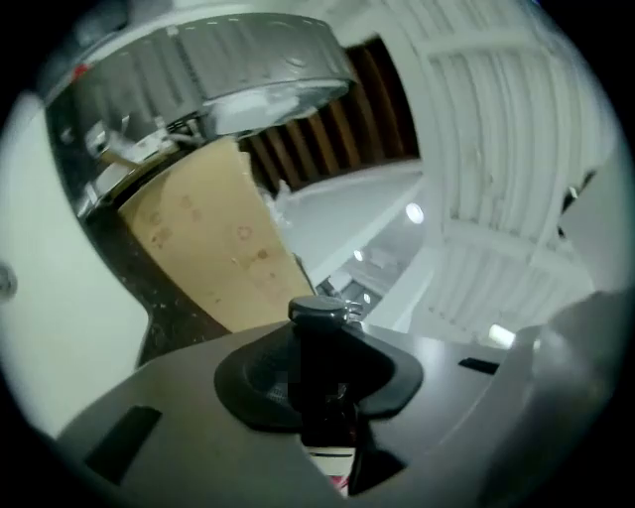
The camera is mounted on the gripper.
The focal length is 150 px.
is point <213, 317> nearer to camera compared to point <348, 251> yes
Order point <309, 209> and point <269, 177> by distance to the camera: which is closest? point <309, 209>
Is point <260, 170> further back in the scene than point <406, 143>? yes
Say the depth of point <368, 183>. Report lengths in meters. 1.51 m
